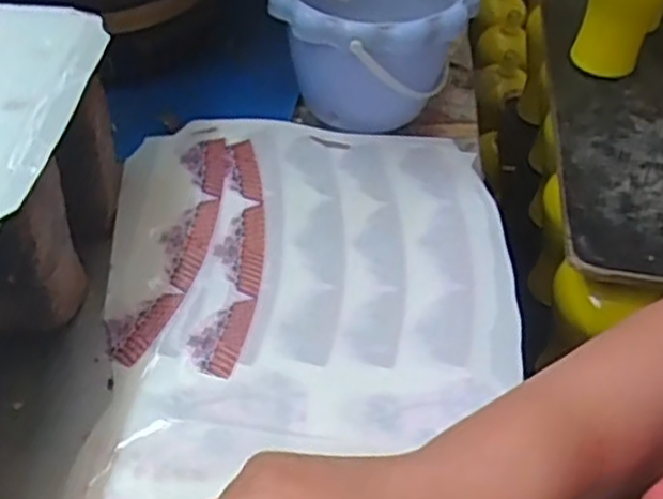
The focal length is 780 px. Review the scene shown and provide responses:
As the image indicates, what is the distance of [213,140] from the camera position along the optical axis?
614mm

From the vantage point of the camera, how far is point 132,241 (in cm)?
54.9

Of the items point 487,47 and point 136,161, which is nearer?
point 136,161

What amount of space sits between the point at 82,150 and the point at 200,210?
108 millimetres

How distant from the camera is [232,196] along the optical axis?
579 millimetres

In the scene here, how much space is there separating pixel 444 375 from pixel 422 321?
0.145 ft

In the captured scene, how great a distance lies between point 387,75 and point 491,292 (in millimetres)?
175

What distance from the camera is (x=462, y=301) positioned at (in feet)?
1.733

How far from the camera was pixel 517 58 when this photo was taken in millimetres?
1502

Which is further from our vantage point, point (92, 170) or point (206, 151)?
point (206, 151)

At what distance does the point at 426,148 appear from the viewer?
0.638 meters

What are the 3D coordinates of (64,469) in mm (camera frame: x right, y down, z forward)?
(-149, 123, 431)

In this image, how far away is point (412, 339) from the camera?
503 mm

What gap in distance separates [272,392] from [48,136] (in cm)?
19.4

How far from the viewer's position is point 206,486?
1.388ft

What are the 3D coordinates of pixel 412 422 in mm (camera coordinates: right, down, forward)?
(48, 102, 459)

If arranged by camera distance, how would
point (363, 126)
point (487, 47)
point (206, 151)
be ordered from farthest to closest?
point (487, 47)
point (363, 126)
point (206, 151)

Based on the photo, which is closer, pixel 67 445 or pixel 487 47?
pixel 67 445

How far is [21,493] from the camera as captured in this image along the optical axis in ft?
1.381

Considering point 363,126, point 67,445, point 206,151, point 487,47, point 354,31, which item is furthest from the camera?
point 487,47

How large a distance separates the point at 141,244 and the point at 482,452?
12.96 inches

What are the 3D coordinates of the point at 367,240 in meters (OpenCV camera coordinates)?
(0.026, -0.006, 0.565)

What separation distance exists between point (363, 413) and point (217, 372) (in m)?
0.093
